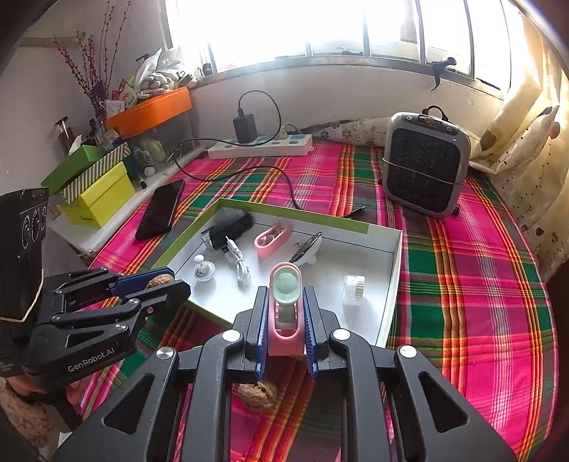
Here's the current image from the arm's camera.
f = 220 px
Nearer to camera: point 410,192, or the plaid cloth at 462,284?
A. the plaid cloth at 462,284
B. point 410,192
A. the plaid cloth at 462,284
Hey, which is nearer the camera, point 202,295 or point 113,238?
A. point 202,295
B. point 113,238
A. point 202,295
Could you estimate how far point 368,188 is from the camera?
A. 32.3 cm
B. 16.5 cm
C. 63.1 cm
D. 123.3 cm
A. 32.3 cm
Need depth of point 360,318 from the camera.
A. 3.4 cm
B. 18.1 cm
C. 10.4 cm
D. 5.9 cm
B. 18.1 cm
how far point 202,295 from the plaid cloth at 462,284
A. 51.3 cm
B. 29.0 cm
B. 29.0 cm
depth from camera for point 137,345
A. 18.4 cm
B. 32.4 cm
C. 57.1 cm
A. 18.4 cm
